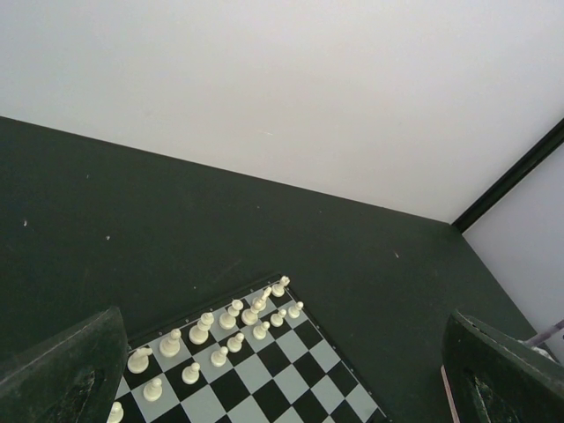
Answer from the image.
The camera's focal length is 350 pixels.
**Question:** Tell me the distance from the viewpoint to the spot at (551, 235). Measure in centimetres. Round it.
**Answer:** 77 centimetres

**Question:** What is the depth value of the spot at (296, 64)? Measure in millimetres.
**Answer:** 544 millimetres

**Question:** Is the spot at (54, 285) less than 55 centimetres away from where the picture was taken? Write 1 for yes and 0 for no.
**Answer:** 1

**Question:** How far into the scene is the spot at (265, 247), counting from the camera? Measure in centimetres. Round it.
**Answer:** 53 centimetres

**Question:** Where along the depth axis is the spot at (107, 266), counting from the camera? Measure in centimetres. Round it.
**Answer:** 39 centimetres

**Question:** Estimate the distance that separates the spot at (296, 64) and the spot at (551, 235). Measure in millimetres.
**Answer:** 685 millimetres

